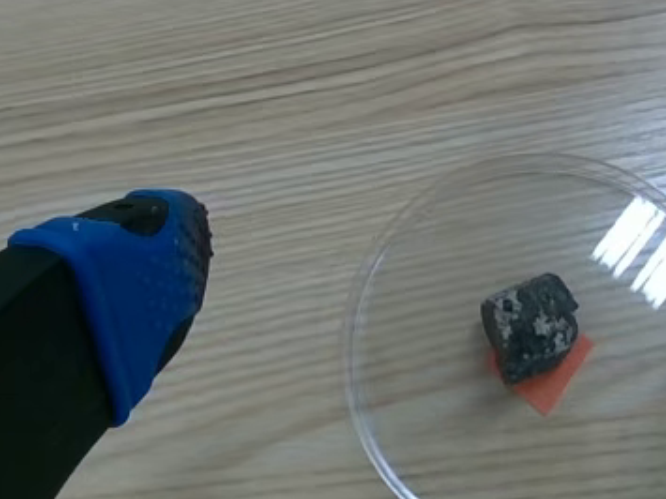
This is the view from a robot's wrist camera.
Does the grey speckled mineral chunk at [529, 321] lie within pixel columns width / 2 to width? Yes
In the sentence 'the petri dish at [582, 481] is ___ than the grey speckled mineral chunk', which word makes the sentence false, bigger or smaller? Smaller
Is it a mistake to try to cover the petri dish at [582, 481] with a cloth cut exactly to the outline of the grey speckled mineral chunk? Yes
